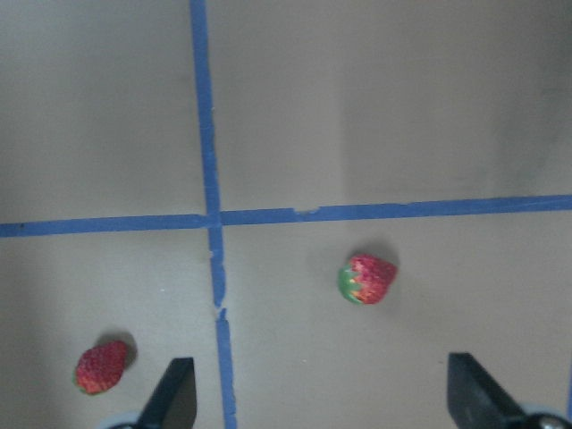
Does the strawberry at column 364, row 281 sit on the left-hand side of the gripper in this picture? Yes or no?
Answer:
No
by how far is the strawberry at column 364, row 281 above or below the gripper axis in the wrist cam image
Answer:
Up 9 mm
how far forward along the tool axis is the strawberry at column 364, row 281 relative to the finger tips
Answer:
92 mm
